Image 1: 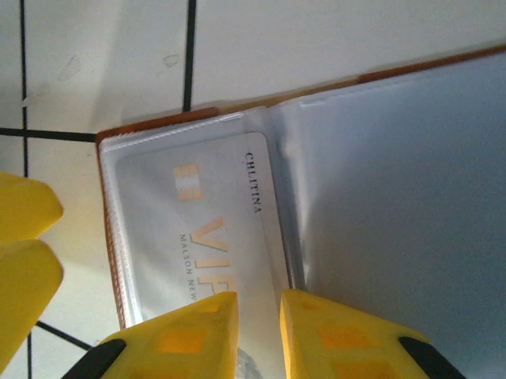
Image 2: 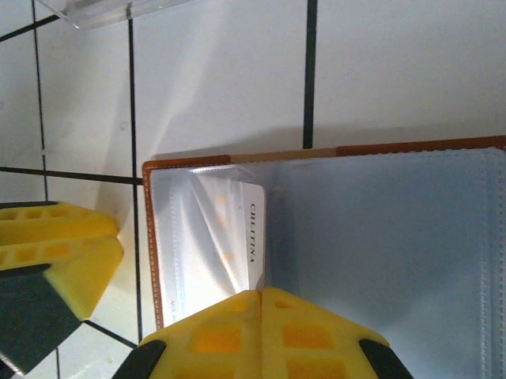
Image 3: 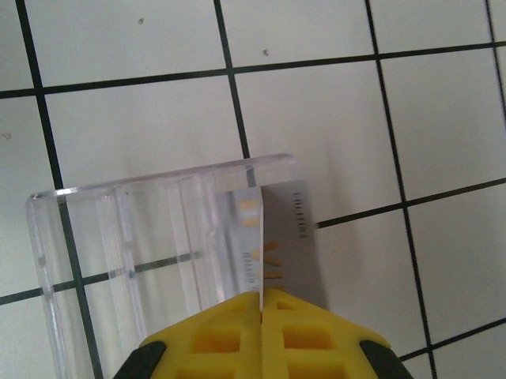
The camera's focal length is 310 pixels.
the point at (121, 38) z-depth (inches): 6.6
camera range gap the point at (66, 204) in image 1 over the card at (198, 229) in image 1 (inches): 1.7
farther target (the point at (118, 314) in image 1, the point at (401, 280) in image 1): point at (118, 314) in image 1
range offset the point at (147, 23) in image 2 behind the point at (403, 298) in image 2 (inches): 2.0
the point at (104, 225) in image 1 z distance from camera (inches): 5.3
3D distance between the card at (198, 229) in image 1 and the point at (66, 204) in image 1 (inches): 3.3
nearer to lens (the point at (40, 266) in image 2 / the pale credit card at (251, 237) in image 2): pale credit card at (251, 237) in image 2
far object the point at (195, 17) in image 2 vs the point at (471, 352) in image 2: point at (195, 17) in image 2
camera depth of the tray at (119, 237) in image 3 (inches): 6.4
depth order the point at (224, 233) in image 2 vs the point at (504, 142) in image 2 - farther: point at (224, 233) in image 2
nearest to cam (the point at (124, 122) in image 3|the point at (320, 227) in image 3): point at (124, 122) in image 3
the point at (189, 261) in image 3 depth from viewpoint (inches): 6.7
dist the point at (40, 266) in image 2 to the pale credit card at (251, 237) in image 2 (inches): 3.8
